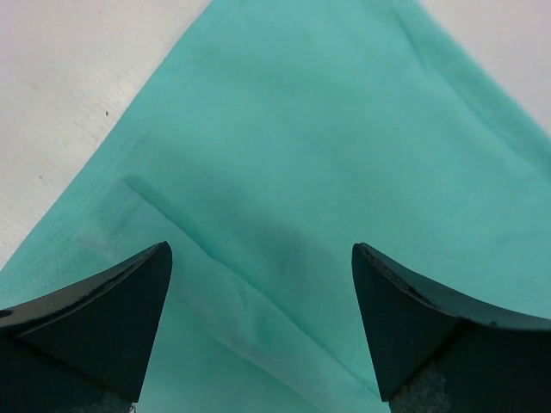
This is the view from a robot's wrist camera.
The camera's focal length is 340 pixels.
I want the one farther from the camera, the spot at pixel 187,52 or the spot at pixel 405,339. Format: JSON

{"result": "spot at pixel 187,52"}

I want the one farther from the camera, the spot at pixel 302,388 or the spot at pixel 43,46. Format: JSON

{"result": "spot at pixel 302,388"}

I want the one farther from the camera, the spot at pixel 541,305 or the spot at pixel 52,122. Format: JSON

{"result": "spot at pixel 541,305"}

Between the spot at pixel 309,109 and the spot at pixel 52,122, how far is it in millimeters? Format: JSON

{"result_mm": 148}

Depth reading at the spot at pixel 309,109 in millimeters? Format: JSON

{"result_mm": 215}

